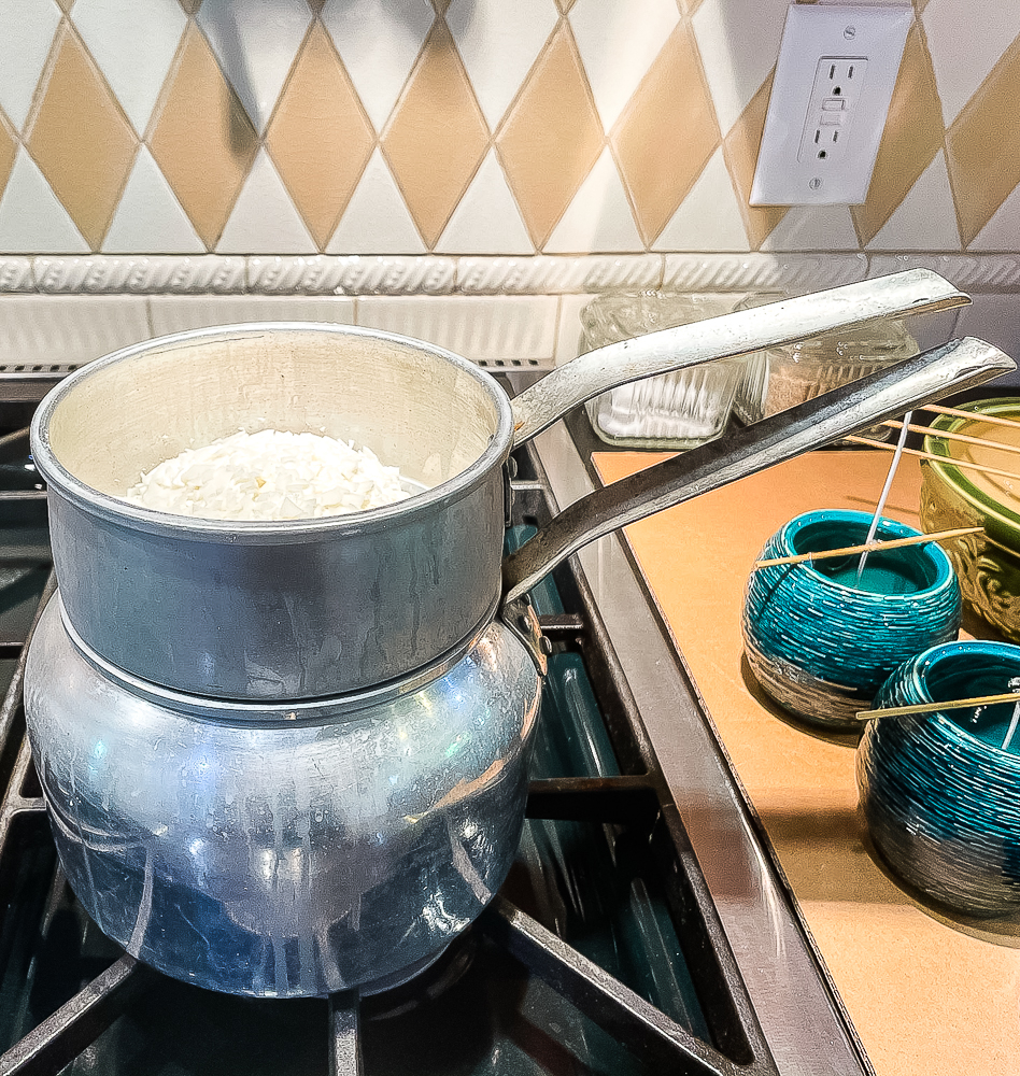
[request] What's the camera depth reading for the wooden skewer near <868, 547>? Tell me briefly.
[reply] Somewhere near 54cm.
[request] please estimate depth for the upper pot near <394, 549>
Tell me briefly.
[reply] Estimated at 37cm.
[request] Tell which is farther away: the teal candle jar near <843, 613> or the aluminum saucepan near <349, 769>. Answer in a sentence.
[reply] The farther one is the teal candle jar.
[request] Which one is deeper in the image, the spot at pixel <171, 915> or the glass dish near <819, 368>? Answer in a sentence.
[reply] The glass dish near <819, 368> lies farther out.
[request] Camera-to-spot at pixel <525, 135> range? Tell me briefly.
[reply] Around 72cm.
